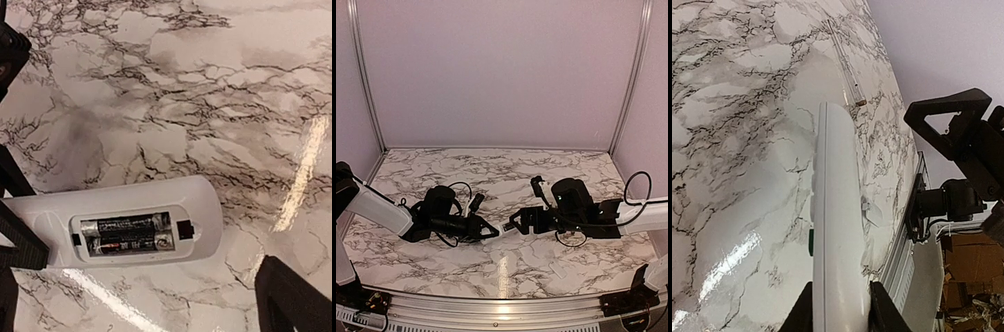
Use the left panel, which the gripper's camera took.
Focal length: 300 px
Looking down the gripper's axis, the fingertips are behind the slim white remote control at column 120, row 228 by 4 cm.
